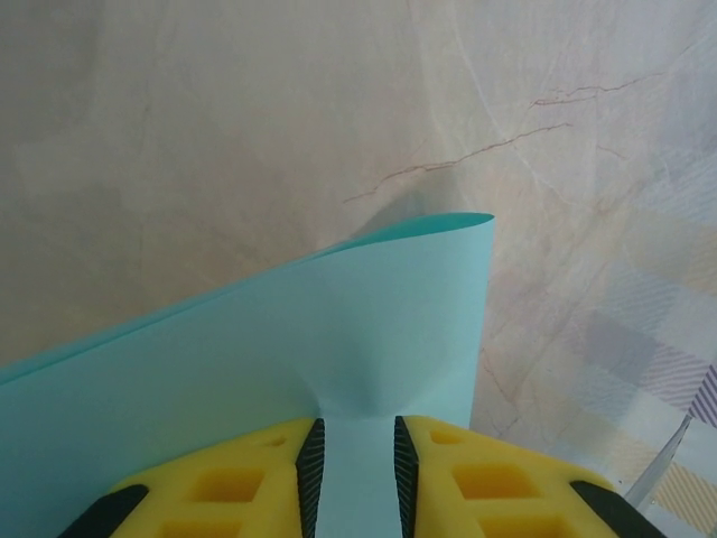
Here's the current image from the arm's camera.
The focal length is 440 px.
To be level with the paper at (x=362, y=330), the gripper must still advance 0.6cm.
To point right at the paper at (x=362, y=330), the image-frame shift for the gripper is up.
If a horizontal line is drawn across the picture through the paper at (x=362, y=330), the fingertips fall below it.
